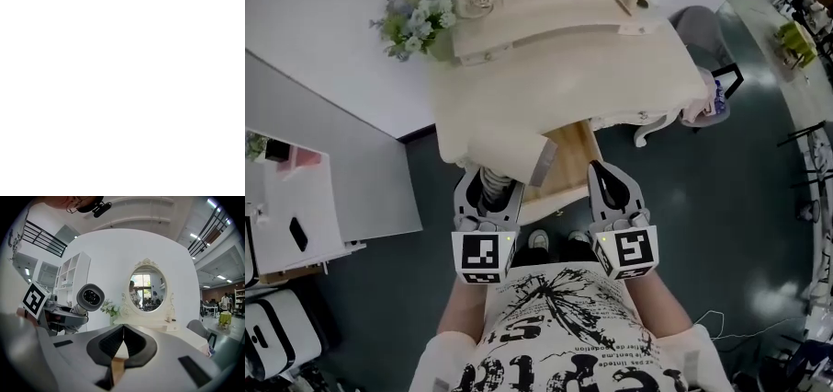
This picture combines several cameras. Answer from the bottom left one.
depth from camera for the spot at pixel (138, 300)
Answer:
~67.5 cm
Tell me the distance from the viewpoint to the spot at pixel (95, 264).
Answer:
~87.7 cm
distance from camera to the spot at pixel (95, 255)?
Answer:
~90.3 cm
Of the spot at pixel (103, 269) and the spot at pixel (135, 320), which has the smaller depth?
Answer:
The spot at pixel (135, 320)
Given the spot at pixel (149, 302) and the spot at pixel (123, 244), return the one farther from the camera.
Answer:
The spot at pixel (123, 244)
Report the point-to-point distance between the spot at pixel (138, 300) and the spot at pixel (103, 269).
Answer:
~68.0 cm
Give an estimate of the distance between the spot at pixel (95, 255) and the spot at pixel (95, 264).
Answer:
~24.1 cm
